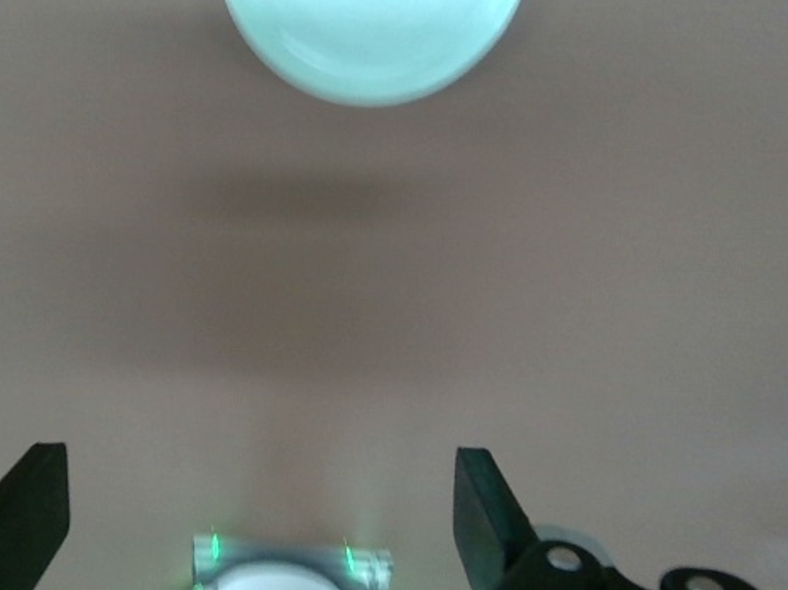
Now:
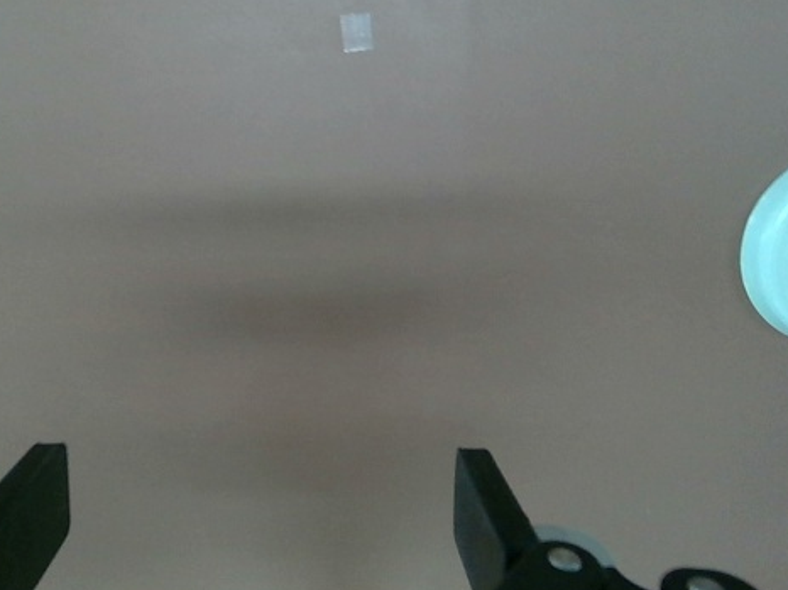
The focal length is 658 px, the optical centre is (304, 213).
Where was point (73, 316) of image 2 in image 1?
out of view
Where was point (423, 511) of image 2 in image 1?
[378, 410]
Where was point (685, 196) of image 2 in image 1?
[761, 63]
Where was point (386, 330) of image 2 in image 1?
[350, 210]
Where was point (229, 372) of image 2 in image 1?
[153, 249]
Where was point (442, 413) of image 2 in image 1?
[410, 309]
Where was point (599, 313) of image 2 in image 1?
[618, 205]
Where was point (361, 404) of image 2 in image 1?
[314, 294]
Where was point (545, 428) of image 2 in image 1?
[530, 332]
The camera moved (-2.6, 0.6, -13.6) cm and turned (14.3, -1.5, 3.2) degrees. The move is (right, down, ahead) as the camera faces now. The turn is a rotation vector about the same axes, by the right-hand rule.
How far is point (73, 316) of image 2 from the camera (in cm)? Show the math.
Match in image 1: out of view, so can't triangulate
Estimated depth ≈ 60.5 cm
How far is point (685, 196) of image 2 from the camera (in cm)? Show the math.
Match in image 1: (761, 63)
Lens distortion: small
With the camera's turn undone = (761, 63) rotated by (-14.3, 1.5, -3.2) degrees = (768, 203)
Shift in x = 768 − 685 = 83 px
Pixels from centre = 768 − 304 = 464 px
Depth = (focal length × move right − pixels from centre × move ahead) ÷ shift = (658 × (-2.6) − 464 × (-13.6)) ÷ 83 = (-1710.8 − (-6310.4)) ÷ 83 = 4599.6 ÷ 83 = 55.4 cm
